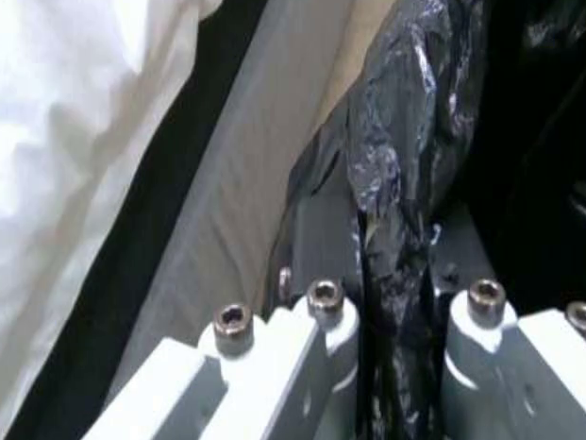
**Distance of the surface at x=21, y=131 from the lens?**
27.9 cm.

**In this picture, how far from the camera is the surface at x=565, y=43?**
13.2 cm.

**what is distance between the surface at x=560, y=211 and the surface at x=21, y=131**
28.5 cm.

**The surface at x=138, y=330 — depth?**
43.8 cm.

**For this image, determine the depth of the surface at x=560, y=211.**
17.3 cm.

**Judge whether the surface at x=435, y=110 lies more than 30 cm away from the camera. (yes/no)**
No.

